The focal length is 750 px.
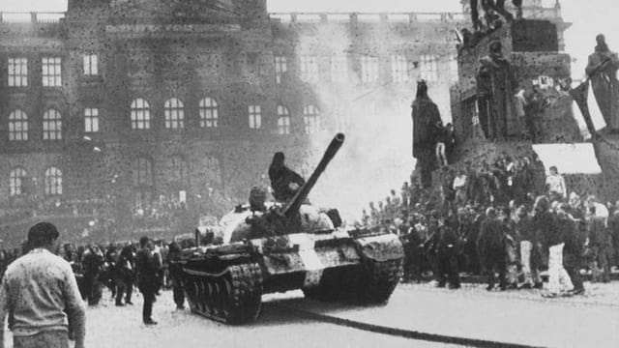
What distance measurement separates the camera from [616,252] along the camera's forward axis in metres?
15.5

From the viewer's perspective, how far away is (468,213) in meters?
16.5

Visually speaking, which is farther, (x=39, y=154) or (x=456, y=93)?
(x=39, y=154)

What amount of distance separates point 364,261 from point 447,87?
55.9 metres

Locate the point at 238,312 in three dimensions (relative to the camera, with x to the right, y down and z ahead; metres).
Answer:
(-1.12, 2.19, 11.76)

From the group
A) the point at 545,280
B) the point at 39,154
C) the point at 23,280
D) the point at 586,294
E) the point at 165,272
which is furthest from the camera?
the point at 39,154

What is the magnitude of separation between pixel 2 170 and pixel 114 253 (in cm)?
4132

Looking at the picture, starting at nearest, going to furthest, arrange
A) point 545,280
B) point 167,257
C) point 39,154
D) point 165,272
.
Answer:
point 545,280 → point 167,257 → point 165,272 → point 39,154

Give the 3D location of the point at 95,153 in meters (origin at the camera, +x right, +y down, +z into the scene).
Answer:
(-17.01, -1.65, 59.22)

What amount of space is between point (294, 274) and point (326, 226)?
7.01 ft

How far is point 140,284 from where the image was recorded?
13.7 m

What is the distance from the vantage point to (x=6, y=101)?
60.7 m

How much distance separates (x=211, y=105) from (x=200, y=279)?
49001 mm

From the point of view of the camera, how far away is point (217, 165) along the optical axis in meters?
59.8

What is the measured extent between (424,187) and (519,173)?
5869 millimetres

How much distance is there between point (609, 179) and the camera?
19.2 metres

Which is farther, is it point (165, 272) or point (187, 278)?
point (165, 272)

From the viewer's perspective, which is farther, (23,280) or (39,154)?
(39,154)

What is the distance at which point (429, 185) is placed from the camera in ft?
77.5

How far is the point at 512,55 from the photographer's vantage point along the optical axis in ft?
66.6

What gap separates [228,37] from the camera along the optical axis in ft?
201

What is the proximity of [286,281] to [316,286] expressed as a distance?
208 centimetres

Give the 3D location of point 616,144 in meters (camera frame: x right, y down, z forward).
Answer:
(8.11, -0.78, 19.69)
